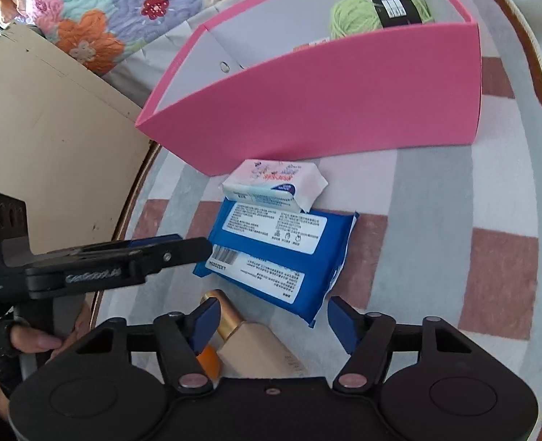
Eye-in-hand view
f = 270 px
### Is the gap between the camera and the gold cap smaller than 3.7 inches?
No

